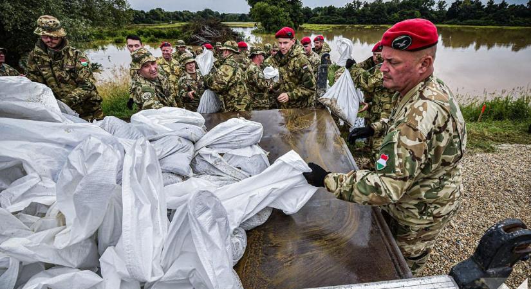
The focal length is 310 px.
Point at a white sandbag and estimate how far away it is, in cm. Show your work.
Pixel: (143, 212)
Edges: (141, 139), (145, 281)
Size in pixels = √((145 - 141)² + (281 - 139)²) = 142 px
Real size ≈ 51.7 cm
Depth = focal length × real size / size in pixels = 310 × 51.7 / 142 = 112.9 cm
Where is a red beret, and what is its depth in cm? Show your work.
Pixel: (411, 35)
Edges: (381, 38), (436, 32)
Size in pixels = √((436 - 381)² + (38 - 32)²) = 55 px
Real size ≈ 23.1 cm
Depth = focal length × real size / size in pixels = 310 × 23.1 / 55 = 130.2 cm
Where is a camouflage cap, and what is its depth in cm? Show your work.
Pixel: (49, 27)
Edges: (37, 22), (65, 32)
Size in pixels = √((65 - 37)² + (32 - 22)²) = 30 px
Real size ≈ 30.5 cm
Depth = focal length × real size / size in pixels = 310 × 30.5 / 30 = 315.2 cm
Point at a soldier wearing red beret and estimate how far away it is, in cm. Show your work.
Pixel: (410, 148)
Edges: (412, 271), (416, 18)
Size in pixels = √((416 - 412)² + (271 - 18)²) = 253 px
Real size ≈ 110.7 cm
Depth = focal length × real size / size in pixels = 310 × 110.7 / 253 = 135.6 cm
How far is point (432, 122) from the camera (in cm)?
127.3
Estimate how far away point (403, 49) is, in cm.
131.9
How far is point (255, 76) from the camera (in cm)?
410.2
